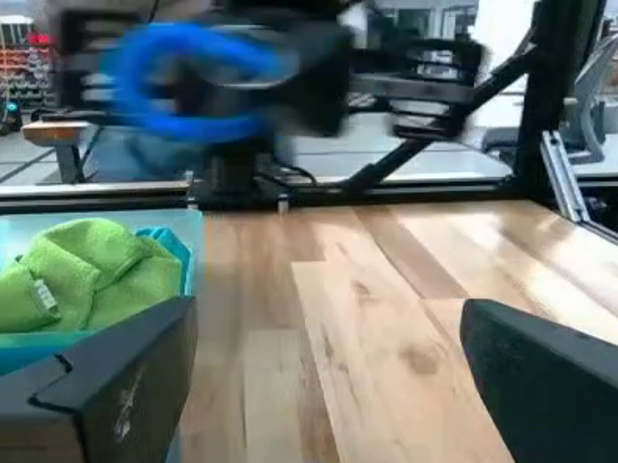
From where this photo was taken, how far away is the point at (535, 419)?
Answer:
roughly 3.3 in
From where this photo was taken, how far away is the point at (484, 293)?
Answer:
roughly 18.1 in
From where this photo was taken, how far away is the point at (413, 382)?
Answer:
roughly 13.3 in
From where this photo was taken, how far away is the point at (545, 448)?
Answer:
roughly 3.2 in
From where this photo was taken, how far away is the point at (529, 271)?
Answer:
roughly 19.8 in
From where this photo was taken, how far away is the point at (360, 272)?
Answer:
roughly 19.5 in
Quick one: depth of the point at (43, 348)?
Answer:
roughly 10.8 in
